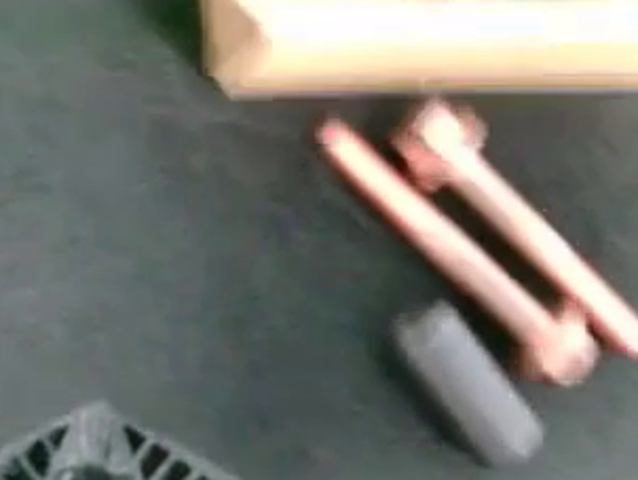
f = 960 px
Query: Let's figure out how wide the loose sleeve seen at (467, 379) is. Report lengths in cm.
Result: Around 1.8 cm across.
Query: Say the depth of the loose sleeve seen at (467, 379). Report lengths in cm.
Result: Maybe 20.5 cm.
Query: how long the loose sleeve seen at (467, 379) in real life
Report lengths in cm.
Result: My estimate is 4.1 cm.
